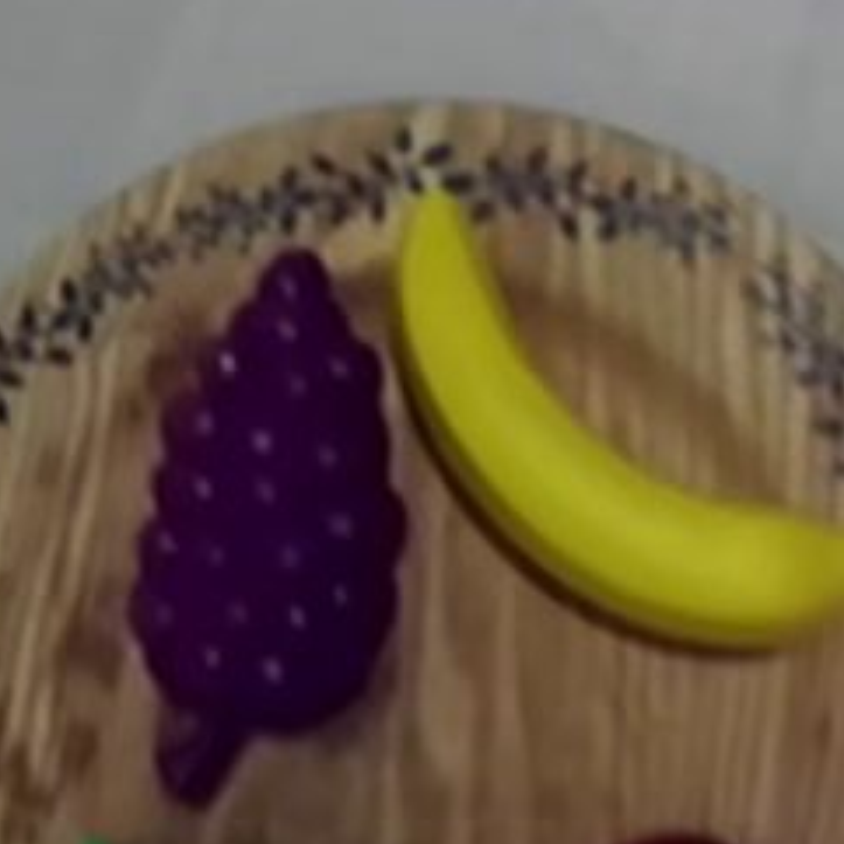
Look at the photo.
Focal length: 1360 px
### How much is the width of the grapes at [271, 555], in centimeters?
Close to 6.5 centimeters.

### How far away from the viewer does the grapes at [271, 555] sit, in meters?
Maybe 0.336 meters.

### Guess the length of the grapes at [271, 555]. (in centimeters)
Around 13.2 centimeters, longest side.

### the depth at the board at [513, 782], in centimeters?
35.0 centimeters, roughly.

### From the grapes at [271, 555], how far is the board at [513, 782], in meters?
0.088 meters or so.

